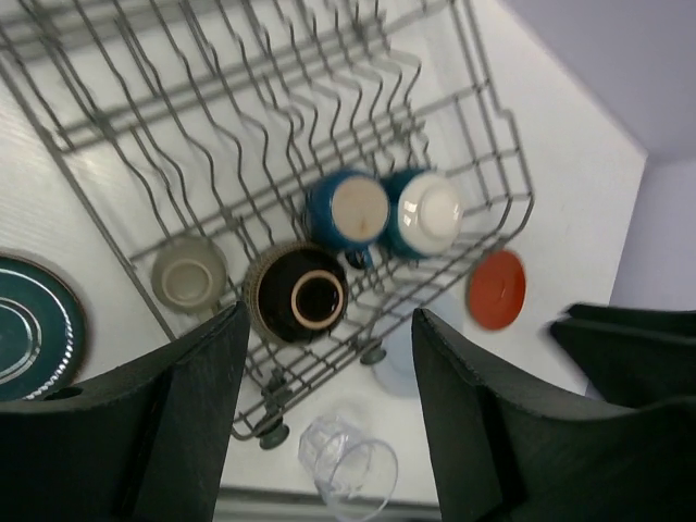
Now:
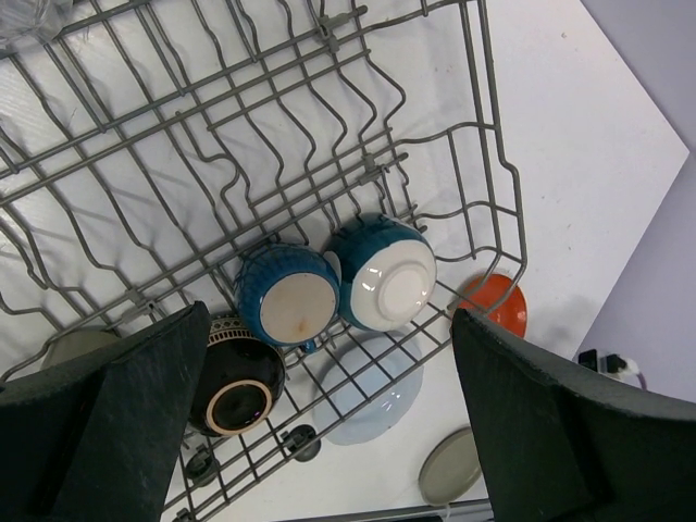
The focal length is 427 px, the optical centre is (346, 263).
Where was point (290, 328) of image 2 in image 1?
[355, 226]
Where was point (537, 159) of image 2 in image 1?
[524, 143]
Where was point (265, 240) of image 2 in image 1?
[323, 180]
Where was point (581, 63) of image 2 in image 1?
[541, 73]
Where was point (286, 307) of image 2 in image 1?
[351, 207]
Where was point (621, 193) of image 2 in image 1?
[599, 183]
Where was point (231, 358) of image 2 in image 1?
[306, 258]
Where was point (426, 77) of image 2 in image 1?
[430, 70]
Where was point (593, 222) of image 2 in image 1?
[581, 206]
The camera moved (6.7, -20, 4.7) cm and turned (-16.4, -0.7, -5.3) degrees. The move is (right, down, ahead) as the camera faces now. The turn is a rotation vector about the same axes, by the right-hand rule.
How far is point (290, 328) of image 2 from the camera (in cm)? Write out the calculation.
In image 1: (355, 226)
Lens distortion: small
Without the rotation = (355, 226) rotated by (16.4, 0.7, 5.3) degrees = (371, 98)
Disparity in y = 98 - 328 = -230 px
Pixels from centre = 98 - 263 = -165 px
Depth = (focal length · move down - pixels from centre · move ahead) / disparity = (427 · (-20) - (-165) · 4.7) / (-230) = (-8540 - (-775.5)) / (-230) = -7764.5 / (-230) = 33.8 cm
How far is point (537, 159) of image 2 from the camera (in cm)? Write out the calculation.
In image 1: (524, 143)
Lens distortion: small
Without the rotation = (524, 143) rotated by (16.4, 0.7, 5.3) degrees = (572, 15)
Disparity in y = 15 - 159 = -144 px
Pixels from centre = 15 - 263 = -248 px
Depth = (focal length · move down - pixels from centre · move ahead) / disparity = (427 · (-20) - (-248) · 4.7) / (-144) = (-8540 - (-1165.6)) / (-144) = -7374.4 / (-144) = 51.2 cm
